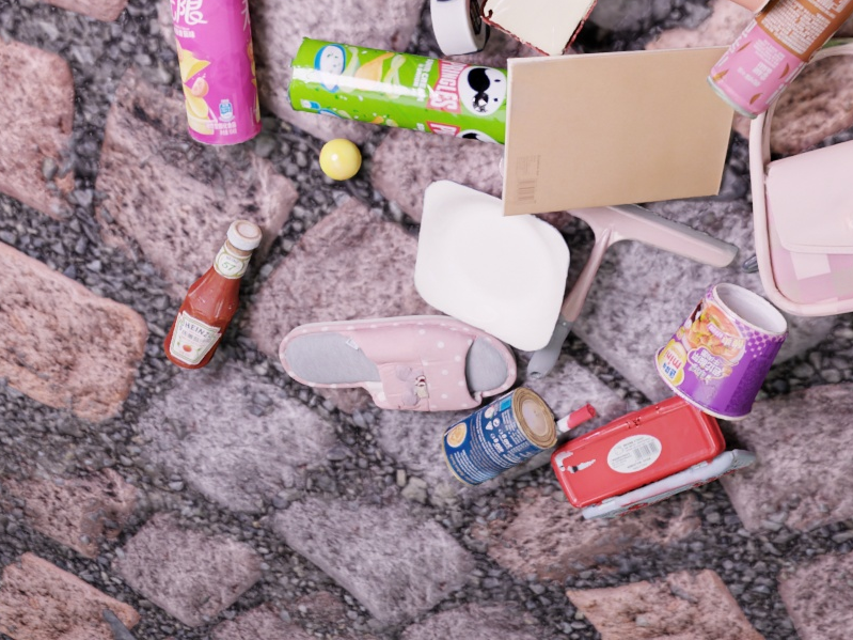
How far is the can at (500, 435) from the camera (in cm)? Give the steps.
Edges: (447, 464), (550, 408)
Real size parallel to the image plane: about 13.1 cm
Apparent size = sqrt((550 - 447)^2 + (464 - 408)^2) = 117 px
Focal length: about 980 px
Distance = focal length * real size / apparent size = 980 * 13.1 / 117 = 109.7 cm
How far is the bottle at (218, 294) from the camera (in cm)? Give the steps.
Edges: (251, 221), (179, 366)
Real size parallel to the image plane: about 17.7 cm
Apparent size = sqrt((251 - 179)^2 + (366 - 221)^2) = 162 px
Distance = focal length * real size / apparent size = 980 * 17.7 / 162 = 107.1 cm
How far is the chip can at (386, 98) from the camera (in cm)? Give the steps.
Edges: (292, 72), (506, 108)
Real size parallel to the image plane: about 19.7 cm
Apparent size = sqrt((506 - 292)^2 + (108 - 72)^2) = 217 px
Distance = focal length * real size / apparent size = 980 * 19.7 / 217 = 89.0 cm
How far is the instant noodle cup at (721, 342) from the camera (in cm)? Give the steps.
Edges: (751, 291), (694, 406)
Real size parallel to the image plane: about 12.6 cm
Apparent size = sqrt((751 - 694)^2 + (406 - 291)^2) = 128 px
Distance = focal length * real size / apparent size = 980 * 12.6 / 128 = 96.5 cm
